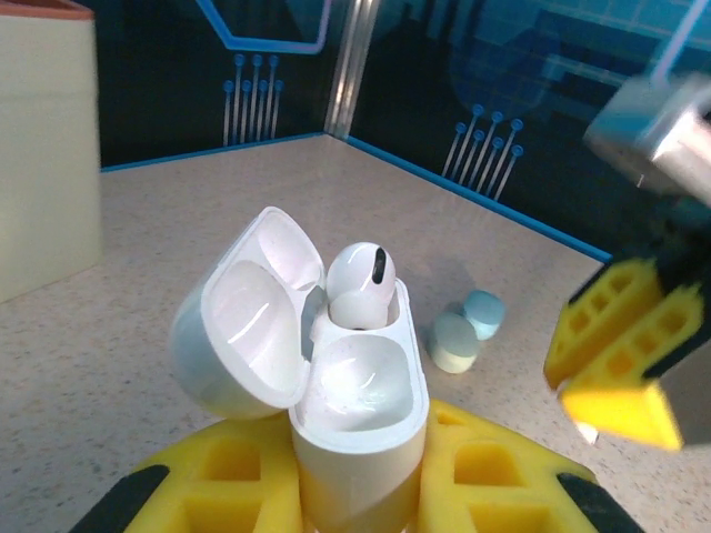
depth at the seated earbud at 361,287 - 8.9cm
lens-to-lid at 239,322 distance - 6.3cm
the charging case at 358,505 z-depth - 6.2cm
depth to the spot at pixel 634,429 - 15.9cm
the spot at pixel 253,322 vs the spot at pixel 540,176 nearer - The spot at pixel 253,322
